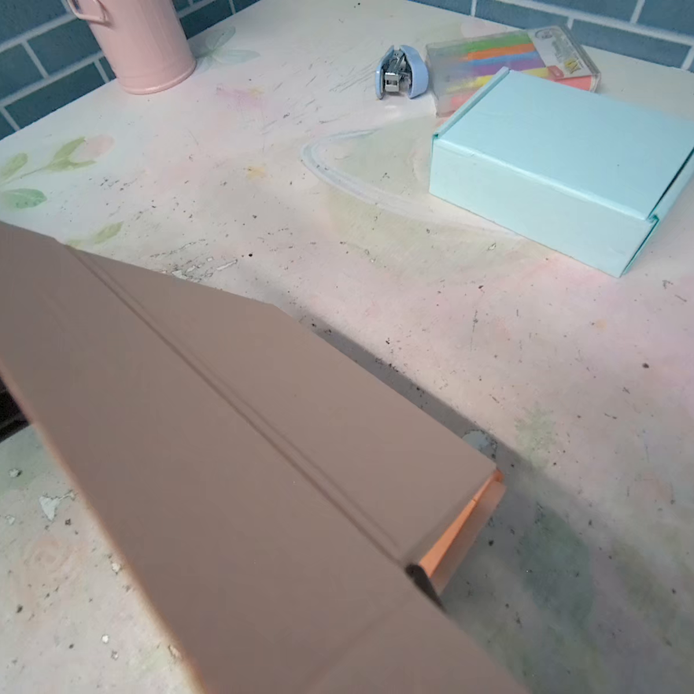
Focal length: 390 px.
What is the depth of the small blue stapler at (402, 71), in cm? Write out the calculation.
Physical span ≈ 4.9 cm
Edge pixels: (375, 72), (427, 71)
Span in pixels = √((427 - 375)² + (72 - 71)²) = 52 px
Depth = focal length · physical span / span in pixels = 390 · 4.9 / 52 = 36.8 cm
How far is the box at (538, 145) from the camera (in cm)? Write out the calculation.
Physical span ≈ 15.4 cm
Edge pixels: (458, 109), (671, 205)
Span in pixels = √((671 - 458)² + (205 - 109)²) = 234 px
Depth = focal length · physical span / span in pixels = 390 · 15.4 / 234 = 25.7 cm
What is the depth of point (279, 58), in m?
0.46
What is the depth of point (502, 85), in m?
0.30
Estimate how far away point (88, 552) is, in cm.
20.4
